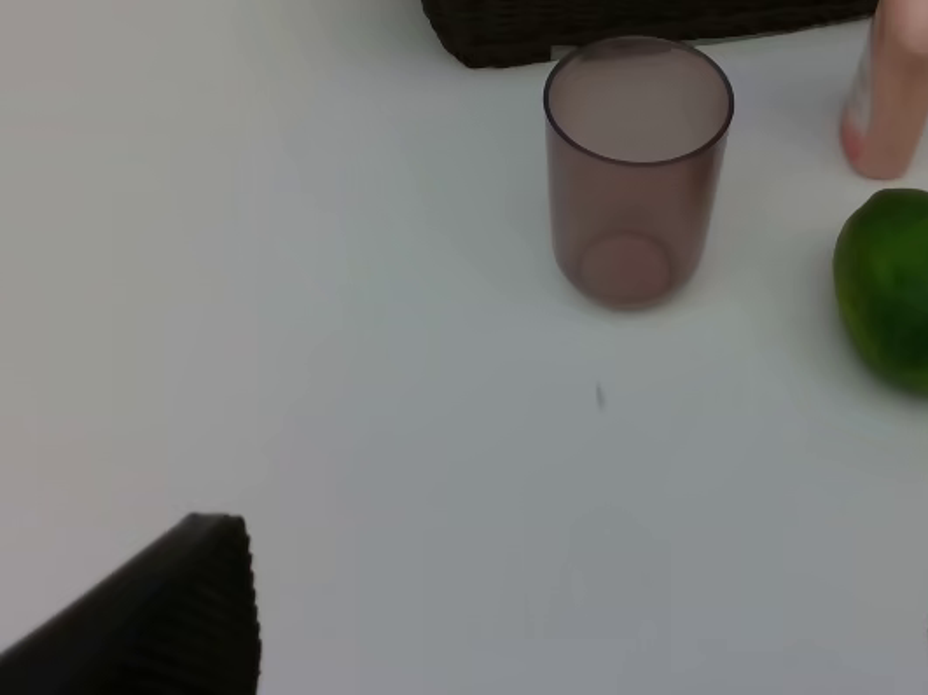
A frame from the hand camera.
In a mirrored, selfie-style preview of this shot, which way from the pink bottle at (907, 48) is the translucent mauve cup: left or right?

right

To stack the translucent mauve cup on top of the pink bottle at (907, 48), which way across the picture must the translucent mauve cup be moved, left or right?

right

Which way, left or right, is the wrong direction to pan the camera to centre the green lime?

left

